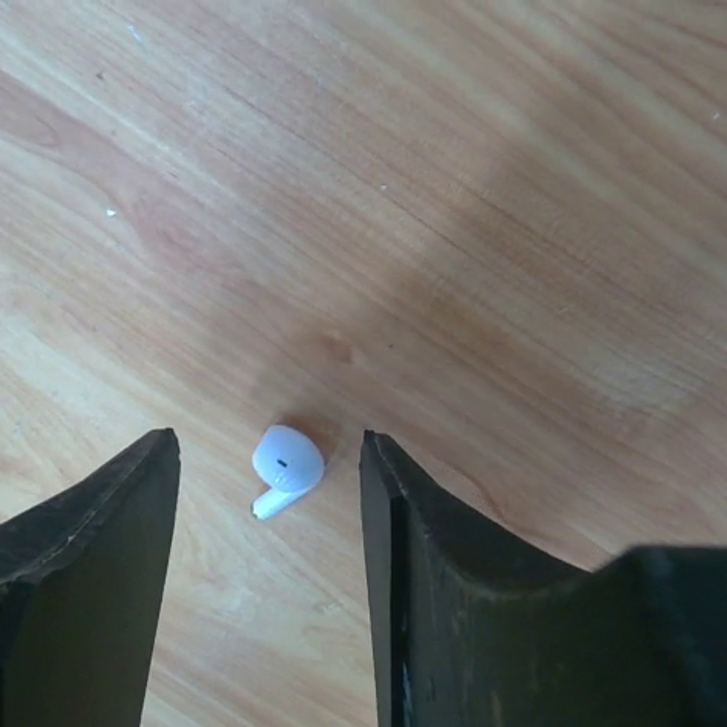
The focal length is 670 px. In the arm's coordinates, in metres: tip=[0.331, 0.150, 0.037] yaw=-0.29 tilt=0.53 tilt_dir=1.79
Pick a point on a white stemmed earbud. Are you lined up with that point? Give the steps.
White stemmed earbud: pixel (286, 457)
Spot straight below the gripper: (288, 403)
Offset right in the picture ≈ 0.002 m
Offset up in the picture ≈ -0.011 m
Picture right, in the arm's axes = (cos(yaw), sin(yaw)) = (cos(-0.29), sin(-0.29)) = (0.958, -0.286)
Picture up, in the arm's axes = (-sin(yaw), cos(yaw)) = (0.286, 0.958)
Move = offset right · picture right + offset up · picture up = 0.002 · (0.958, -0.286) + (-0.011) · (0.286, 0.958) = (-0.001, -0.011) m
New position = tip + move = (0.331, 0.150) + (-0.001, -0.011) = (0.330, 0.139) m
Length of the move = √((-0.001)² + (-0.011)²) = 0.011 m
Lined up (within 0.02 m)? 0.011 < 0.02, so yes
